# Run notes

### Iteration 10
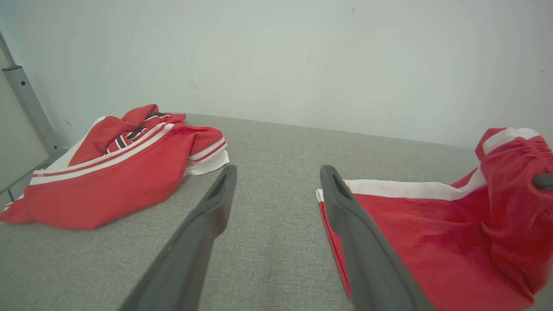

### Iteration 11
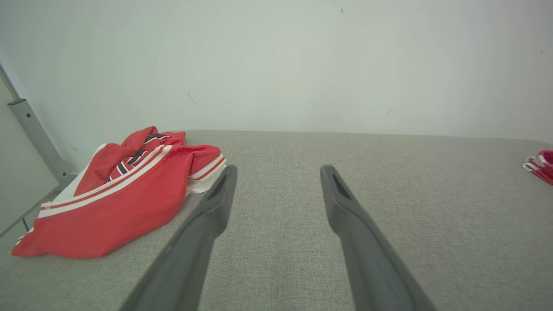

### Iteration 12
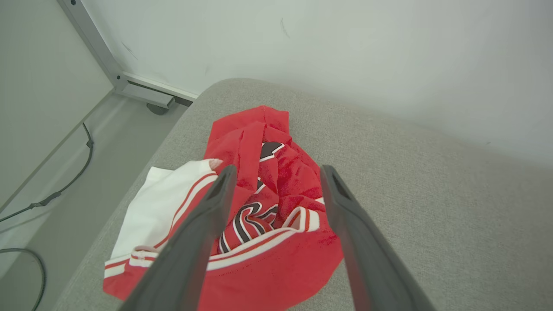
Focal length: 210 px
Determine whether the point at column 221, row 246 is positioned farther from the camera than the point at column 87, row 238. no
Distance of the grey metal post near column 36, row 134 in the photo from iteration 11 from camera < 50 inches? yes
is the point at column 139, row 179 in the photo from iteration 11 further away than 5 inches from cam yes
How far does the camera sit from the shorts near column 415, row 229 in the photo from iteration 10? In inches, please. It's 8.7 inches away.
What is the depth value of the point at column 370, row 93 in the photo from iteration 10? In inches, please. Maybe 22.3 inches.
